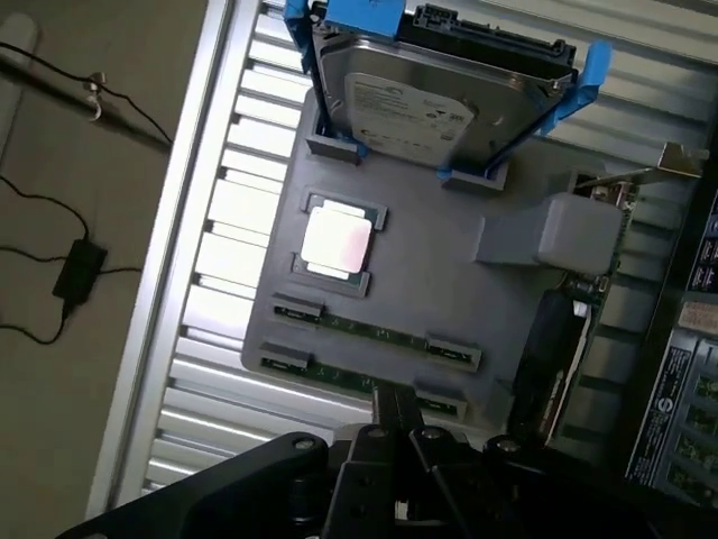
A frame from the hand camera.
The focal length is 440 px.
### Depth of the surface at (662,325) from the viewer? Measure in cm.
Around 30.2 centimeters.

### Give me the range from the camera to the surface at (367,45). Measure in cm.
Around 16.4 centimeters.

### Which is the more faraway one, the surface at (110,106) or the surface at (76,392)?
The surface at (76,392).

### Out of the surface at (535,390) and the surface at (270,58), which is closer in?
The surface at (535,390).

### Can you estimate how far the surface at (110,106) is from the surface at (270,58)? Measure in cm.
Around 30.9 centimeters.

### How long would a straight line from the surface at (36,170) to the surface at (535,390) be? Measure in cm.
Around 136.7 centimeters.

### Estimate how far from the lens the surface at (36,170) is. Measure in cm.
Around 116.4 centimeters.

